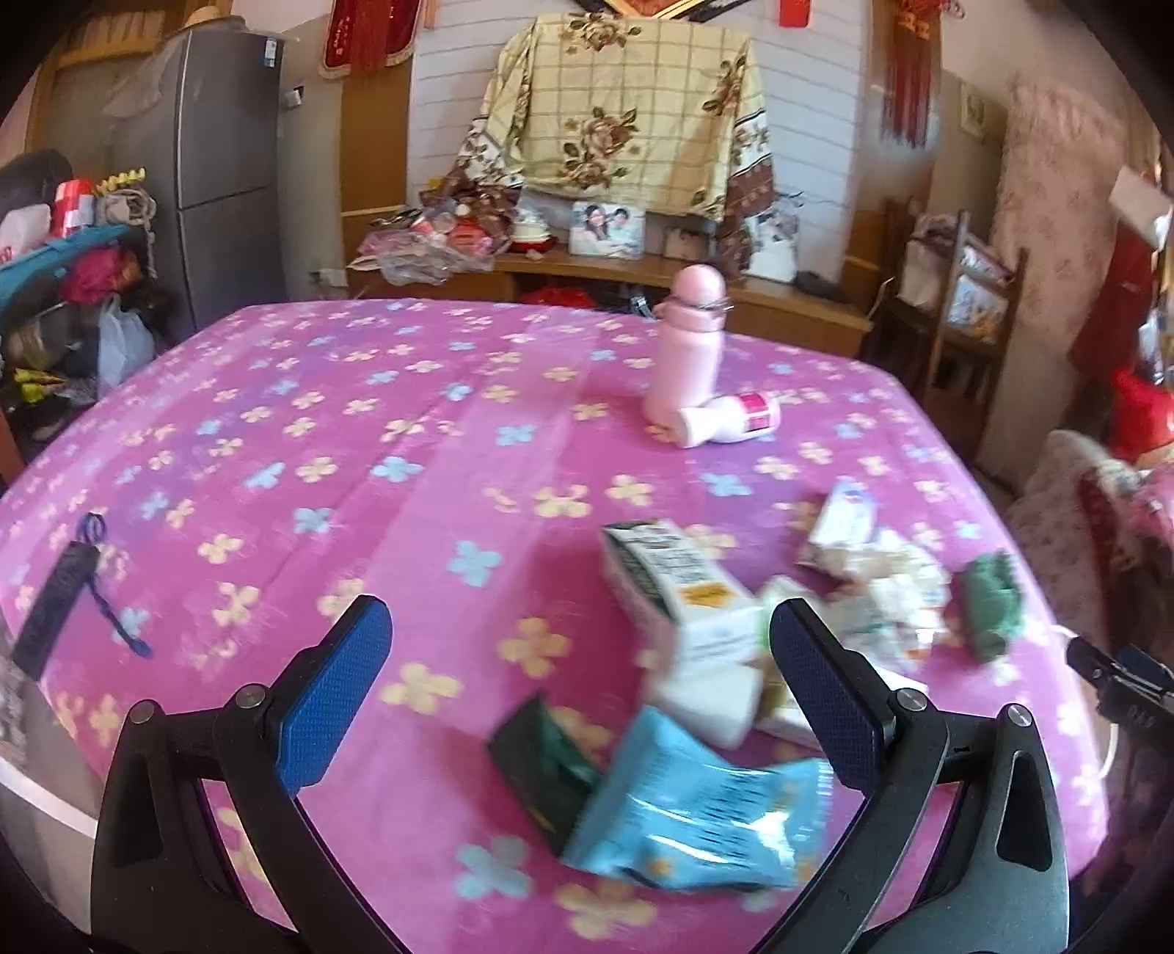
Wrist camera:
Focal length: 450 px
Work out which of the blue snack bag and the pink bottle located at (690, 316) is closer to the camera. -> The blue snack bag
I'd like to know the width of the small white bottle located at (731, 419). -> About 1.9 inches
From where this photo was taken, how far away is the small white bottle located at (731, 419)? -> About 16.9 inches
